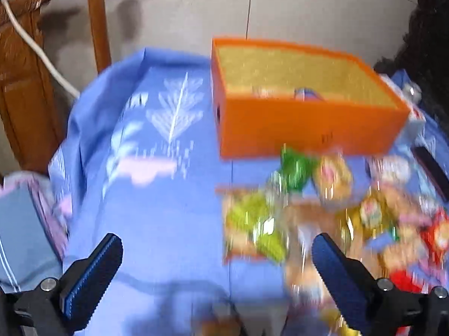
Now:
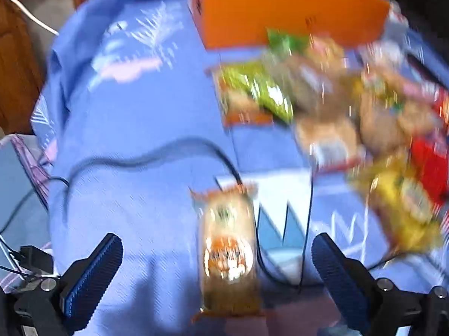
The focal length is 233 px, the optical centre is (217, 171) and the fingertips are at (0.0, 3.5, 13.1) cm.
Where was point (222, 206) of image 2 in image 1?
out of view
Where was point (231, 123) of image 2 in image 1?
[231, 256]
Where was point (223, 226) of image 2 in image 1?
out of view
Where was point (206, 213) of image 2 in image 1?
out of view
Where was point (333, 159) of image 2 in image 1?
[310, 298]
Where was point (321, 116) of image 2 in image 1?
[308, 262]
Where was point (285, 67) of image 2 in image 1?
[285, 224]
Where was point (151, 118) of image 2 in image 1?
[162, 238]
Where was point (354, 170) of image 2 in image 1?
[325, 308]
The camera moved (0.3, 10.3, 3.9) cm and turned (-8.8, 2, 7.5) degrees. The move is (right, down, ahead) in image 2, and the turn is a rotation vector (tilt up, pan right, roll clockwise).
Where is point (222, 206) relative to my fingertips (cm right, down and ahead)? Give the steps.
Match in image 1: out of view, so can't triangulate
Depth by eye ≈ 16.4 cm
Right of the camera = (x - centre x) · depth / focal length = (222 - 217) · 16.4 / 233 = 0.4 cm
Down from the camera = (y - centre y) · depth / focal length = (206 - 171) · 16.4 / 233 = 2.5 cm
Offset = (right, down, depth) - fingertips = (0.4, 2.5, 16.4) - (0.0, 3.5, 13.1) = (0.4, -1.0, 3.3) cm
Between the fingers? no
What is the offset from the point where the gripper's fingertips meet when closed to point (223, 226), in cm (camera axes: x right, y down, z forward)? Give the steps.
Match in image 1: out of view, so can't triangulate
Depth by eye ≈ 15.5 cm
Right of the camera = (x - centre x) · depth / focal length = (223 - 217) · 15.5 / 233 = 0.4 cm
Down from the camera = (y - centre y) · depth / focal length = (226 - 171) · 15.5 / 233 = 3.7 cm
Offset = (right, down, depth) - fingertips = (0.4, 3.7, 15.5) - (0.0, 3.5, 13.1) = (0.4, 0.2, 2.4) cm
Between the fingers? no
